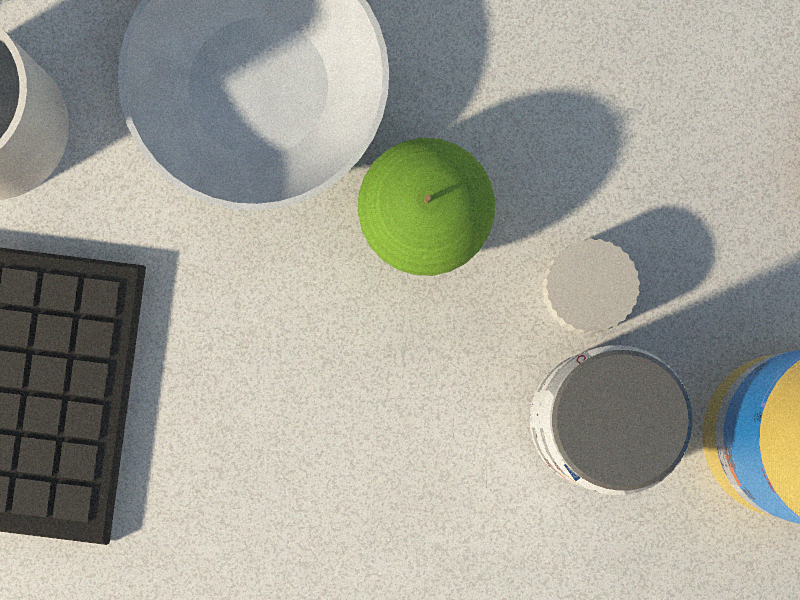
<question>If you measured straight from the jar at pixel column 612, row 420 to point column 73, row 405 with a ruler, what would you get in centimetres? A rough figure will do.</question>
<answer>About 26 cm</answer>
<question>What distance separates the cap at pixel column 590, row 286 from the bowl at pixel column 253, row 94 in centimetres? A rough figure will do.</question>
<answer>About 18 cm</answer>
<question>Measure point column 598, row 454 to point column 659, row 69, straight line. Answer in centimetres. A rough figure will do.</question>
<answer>About 21 cm</answer>
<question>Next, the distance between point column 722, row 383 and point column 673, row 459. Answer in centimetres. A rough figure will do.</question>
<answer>About 12 cm</answer>
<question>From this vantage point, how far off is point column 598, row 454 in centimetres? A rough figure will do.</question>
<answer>About 84 cm</answer>
